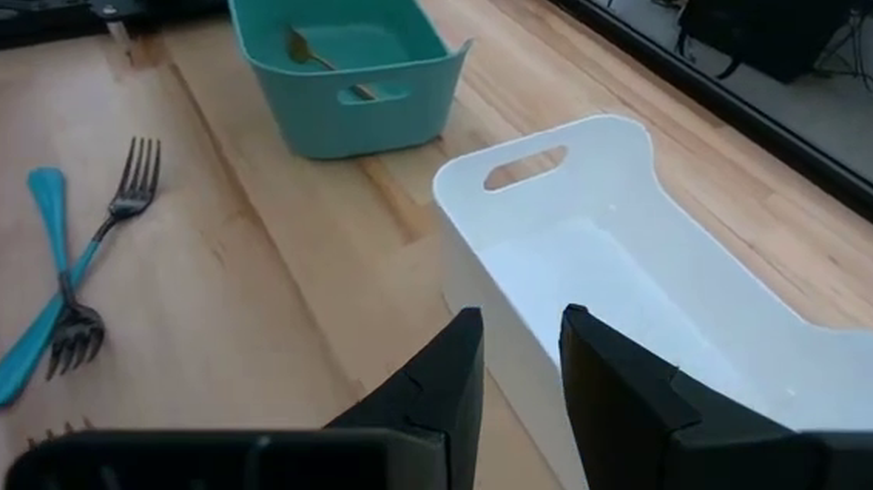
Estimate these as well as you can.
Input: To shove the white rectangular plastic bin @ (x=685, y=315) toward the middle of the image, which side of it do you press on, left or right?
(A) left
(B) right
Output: (B) right
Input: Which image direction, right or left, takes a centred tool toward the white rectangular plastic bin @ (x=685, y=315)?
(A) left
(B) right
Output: (B) right
